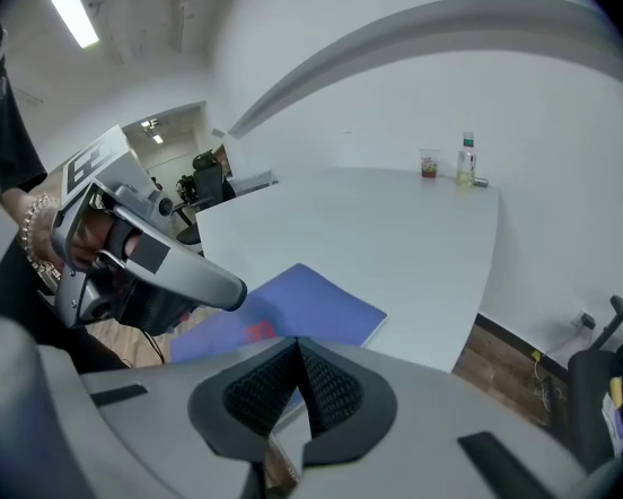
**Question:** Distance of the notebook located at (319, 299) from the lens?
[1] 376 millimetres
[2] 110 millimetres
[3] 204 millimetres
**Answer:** 3

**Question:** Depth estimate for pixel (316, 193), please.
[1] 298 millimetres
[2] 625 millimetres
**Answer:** 2

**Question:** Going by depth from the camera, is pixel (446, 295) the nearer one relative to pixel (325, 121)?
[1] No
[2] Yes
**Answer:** 2

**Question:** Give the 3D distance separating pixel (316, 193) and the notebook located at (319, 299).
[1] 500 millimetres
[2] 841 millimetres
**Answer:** 1

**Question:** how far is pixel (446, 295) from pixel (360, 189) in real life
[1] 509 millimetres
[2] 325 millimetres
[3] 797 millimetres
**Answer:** 1

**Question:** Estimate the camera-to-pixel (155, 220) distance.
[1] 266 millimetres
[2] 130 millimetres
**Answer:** 2

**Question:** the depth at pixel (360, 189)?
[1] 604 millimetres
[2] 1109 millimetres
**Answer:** 1

